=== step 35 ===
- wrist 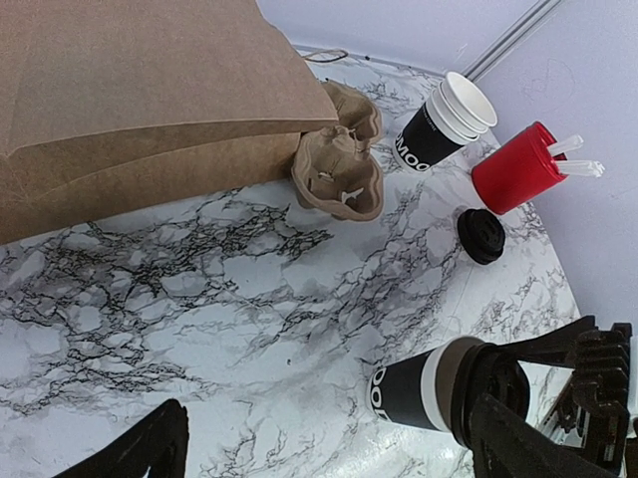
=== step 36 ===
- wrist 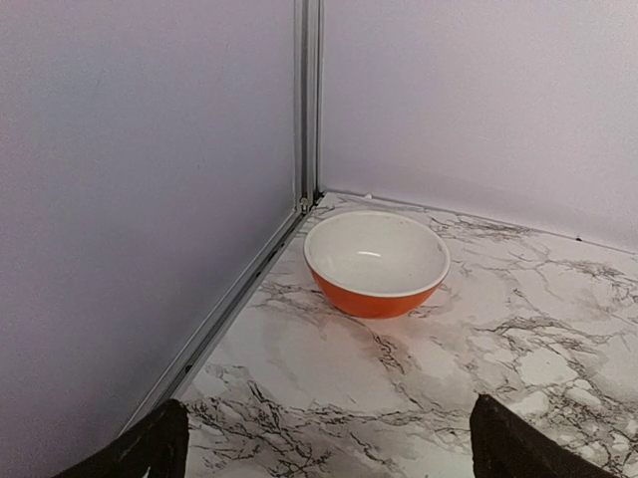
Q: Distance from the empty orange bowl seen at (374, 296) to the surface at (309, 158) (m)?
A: The estimated distance from the empty orange bowl seen at (374, 296) to the surface at (309, 158) is 0.317 m.
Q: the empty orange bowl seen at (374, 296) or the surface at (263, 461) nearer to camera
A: Of the empty orange bowl seen at (374, 296) and the surface at (263, 461), the one in front from the camera's view is the surface at (263, 461).
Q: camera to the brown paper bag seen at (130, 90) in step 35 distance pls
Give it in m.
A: From the lens, the brown paper bag seen at (130, 90) in step 35 is about 0.187 m away.
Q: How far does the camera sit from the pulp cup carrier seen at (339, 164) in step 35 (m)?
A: The image puts the pulp cup carrier seen at (339, 164) in step 35 at a depth of 0.383 m.
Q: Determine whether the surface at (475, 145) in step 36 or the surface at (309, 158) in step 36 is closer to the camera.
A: Out of the surface at (475, 145) in step 36 and the surface at (309, 158) in step 36, closest to the camera is the surface at (475, 145) in step 36.
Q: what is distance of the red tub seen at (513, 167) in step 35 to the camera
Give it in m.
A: From the lens, the red tub seen at (513, 167) in step 35 is about 0.483 m away.
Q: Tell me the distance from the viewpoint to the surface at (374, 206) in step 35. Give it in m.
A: From where the picture was taken, the surface at (374, 206) in step 35 is about 0.353 m away.
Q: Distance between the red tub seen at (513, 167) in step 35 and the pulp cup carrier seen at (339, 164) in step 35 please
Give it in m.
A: The segment joining the red tub seen at (513, 167) in step 35 and the pulp cup carrier seen at (339, 164) in step 35 has a length of 0.311 m.
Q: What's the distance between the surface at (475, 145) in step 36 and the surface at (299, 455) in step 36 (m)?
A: The vector from the surface at (475, 145) in step 36 to the surface at (299, 455) in step 36 has a length of 0.418 m.
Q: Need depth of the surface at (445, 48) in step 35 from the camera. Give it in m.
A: From where the picture was taken, the surface at (445, 48) in step 35 is about 0.640 m away.
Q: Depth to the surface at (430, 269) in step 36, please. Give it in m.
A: Looking through the camera, the surface at (430, 269) in step 36 is about 0.268 m away.
